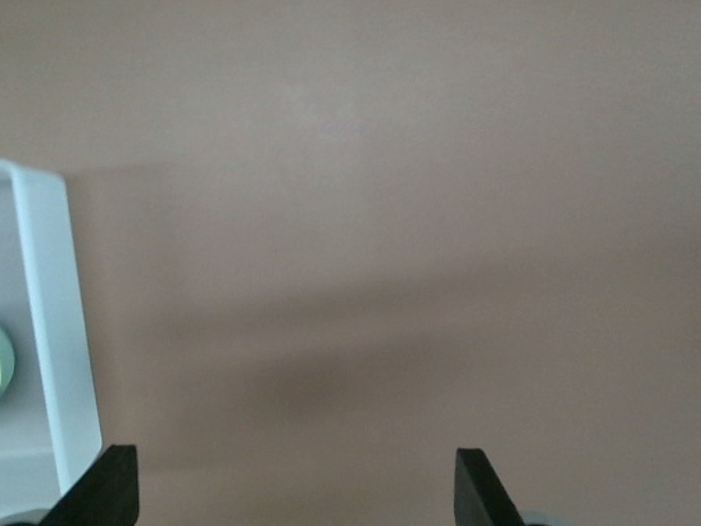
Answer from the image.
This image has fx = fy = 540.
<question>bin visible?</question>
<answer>yes</answer>
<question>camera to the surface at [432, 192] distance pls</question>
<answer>The surface at [432, 192] is at a depth of 55.6 centimeters.</answer>
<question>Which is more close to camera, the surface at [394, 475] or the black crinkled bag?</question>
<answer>This photo doesn't show any black crinkled bag.</answer>
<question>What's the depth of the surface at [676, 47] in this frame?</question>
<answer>The depth of the surface at [676, 47] is 54.3 centimeters.</answer>
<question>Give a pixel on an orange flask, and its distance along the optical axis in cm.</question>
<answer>I can't spot any orange flask.</answer>
